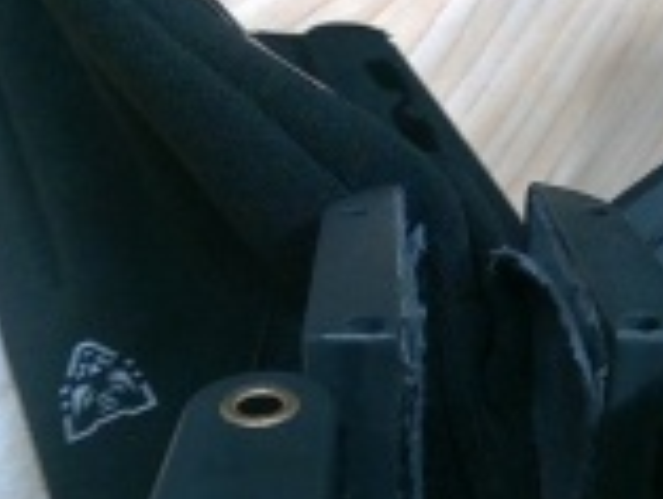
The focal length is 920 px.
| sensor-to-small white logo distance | 161 mm. |
